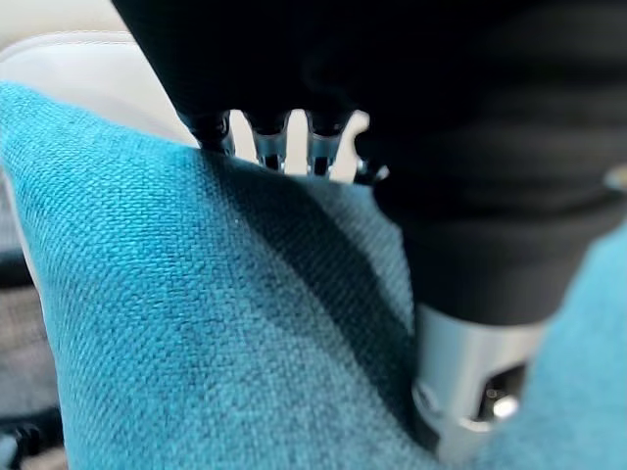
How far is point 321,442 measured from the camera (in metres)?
0.084

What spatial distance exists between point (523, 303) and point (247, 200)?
89mm

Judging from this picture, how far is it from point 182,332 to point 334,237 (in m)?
0.058

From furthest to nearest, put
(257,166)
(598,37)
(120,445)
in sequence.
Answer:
1. (257,166)
2. (120,445)
3. (598,37)

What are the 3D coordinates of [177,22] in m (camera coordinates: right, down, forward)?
(-0.028, -0.046, 0.061)

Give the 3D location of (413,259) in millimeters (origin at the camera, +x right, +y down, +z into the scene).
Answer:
(20, 2, 65)

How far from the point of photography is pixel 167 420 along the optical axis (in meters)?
0.080

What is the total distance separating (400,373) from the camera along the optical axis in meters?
0.093

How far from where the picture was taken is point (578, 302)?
12.1 centimetres

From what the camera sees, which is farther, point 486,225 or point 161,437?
point 161,437

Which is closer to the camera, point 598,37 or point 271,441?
point 598,37

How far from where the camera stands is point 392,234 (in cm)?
11.5

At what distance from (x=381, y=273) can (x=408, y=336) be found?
2.3cm

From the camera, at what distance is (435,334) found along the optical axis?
70 millimetres

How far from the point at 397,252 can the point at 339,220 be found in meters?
0.024

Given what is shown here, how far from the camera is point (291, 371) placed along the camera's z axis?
0.091 metres

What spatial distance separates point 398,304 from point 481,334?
0.043m

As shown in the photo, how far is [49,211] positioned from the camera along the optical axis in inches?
3.87

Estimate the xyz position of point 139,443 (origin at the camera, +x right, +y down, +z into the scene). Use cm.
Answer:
(-4.5, 4.8, 7.7)

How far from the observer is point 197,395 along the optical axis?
8.5 centimetres

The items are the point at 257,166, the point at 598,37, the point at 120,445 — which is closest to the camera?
the point at 598,37

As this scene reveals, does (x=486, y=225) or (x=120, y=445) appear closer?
(x=486, y=225)

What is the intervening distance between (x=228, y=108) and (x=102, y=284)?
6.6cm
